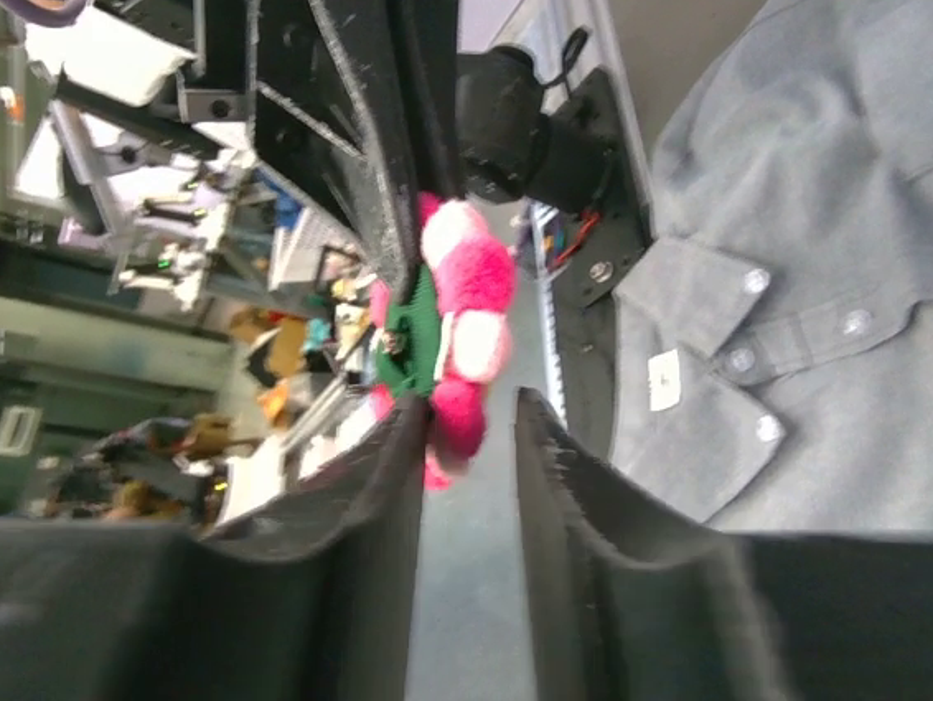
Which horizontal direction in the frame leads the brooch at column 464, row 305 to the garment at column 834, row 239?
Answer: Right.
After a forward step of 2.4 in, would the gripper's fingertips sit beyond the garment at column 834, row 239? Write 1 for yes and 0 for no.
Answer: 0
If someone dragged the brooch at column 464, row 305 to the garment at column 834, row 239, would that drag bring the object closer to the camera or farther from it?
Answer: Farther.
